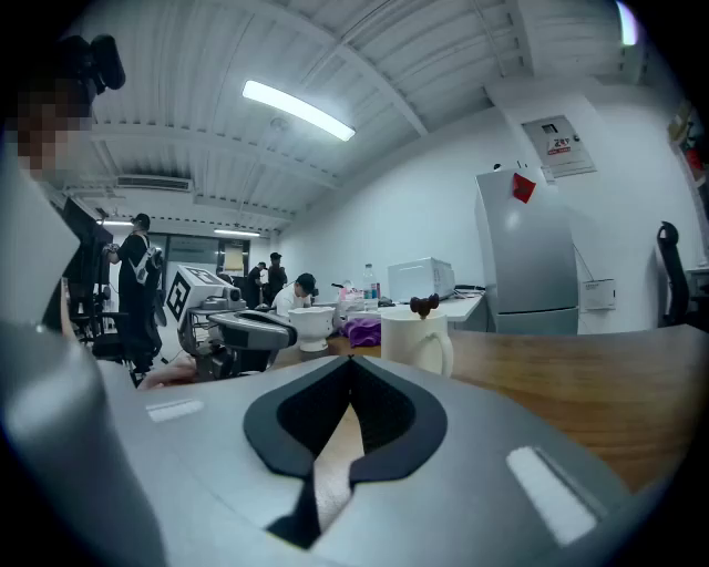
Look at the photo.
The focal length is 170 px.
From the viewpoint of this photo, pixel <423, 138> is 1.53 metres away.
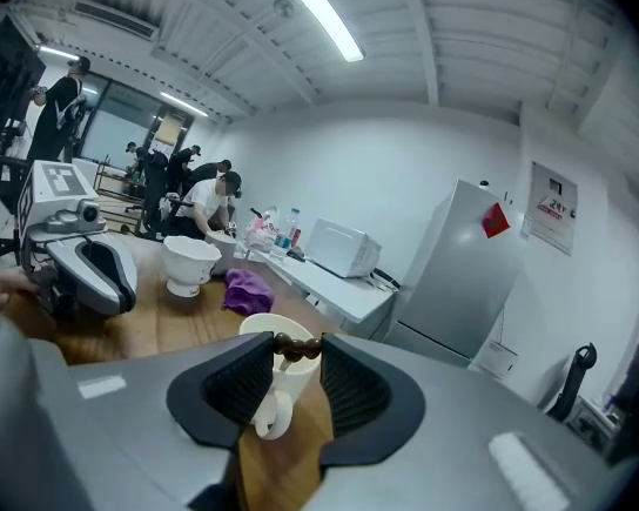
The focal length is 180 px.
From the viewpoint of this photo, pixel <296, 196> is 2.03 metres away.
